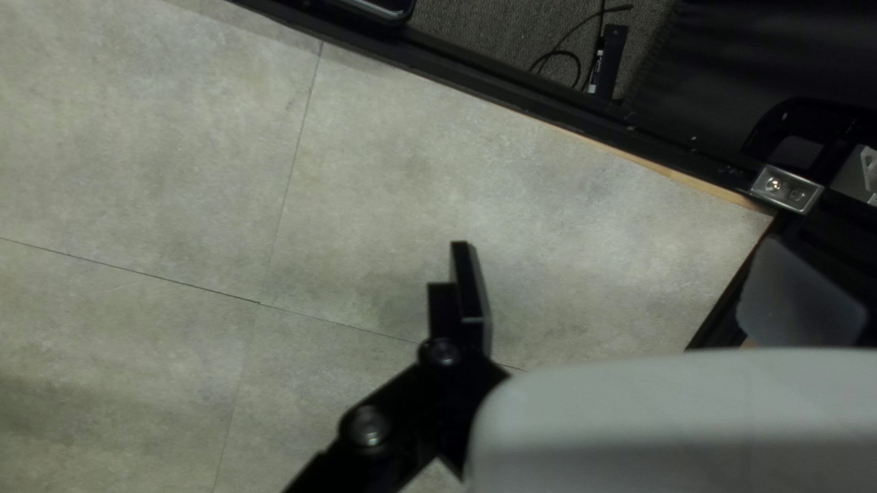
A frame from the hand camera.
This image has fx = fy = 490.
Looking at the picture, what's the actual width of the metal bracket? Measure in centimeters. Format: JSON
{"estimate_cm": 2.1}

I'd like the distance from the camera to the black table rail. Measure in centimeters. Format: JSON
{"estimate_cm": 27.7}

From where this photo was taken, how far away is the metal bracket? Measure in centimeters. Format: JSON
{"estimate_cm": 30.3}

